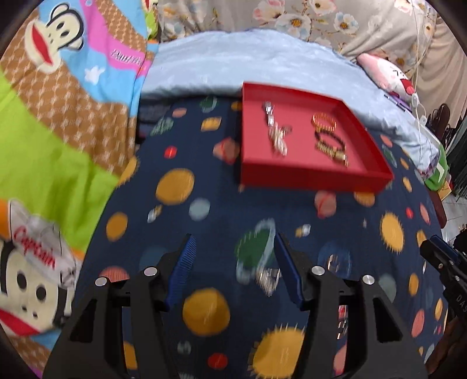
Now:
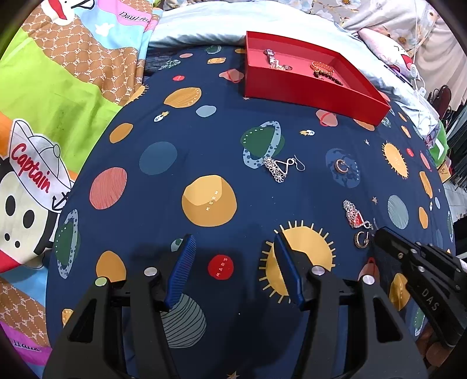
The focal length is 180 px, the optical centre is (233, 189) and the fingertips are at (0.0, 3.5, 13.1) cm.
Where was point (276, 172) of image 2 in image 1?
[267, 283]
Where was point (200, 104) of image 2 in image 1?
[193, 197]
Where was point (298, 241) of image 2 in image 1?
[282, 340]
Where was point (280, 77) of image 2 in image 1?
[278, 171]
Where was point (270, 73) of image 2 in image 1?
[267, 167]
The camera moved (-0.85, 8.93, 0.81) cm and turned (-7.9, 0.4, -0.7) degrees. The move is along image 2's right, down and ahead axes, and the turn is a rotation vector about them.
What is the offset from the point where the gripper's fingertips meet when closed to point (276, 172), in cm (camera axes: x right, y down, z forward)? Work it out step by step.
Match in image 1: (267, 283)
Lens distortion: too large to triangulate
Depth: about 16.7 cm
Right of the camera: about 4.1 cm
Down from the camera: about -1.7 cm
From the fingertips = (right, down, depth) - fingertips = (4.1, -1.7, 16.7) - (0.0, 3.5, 13.1) = (4.1, -5.2, 3.6) cm
Between the fingers? no
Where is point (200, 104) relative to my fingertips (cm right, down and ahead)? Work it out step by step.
Match in image 1: (193, 197)
Lens distortion: too large to triangulate
Depth: about 20.9 cm
Right of the camera: about -4.2 cm
Down from the camera: about -10.9 cm
From the fingertips = (right, down, depth) - fingertips = (-4.2, -10.9, 20.9) - (0.0, 3.5, 13.1) = (-4.2, -14.4, 7.8) cm
Between the fingers? no
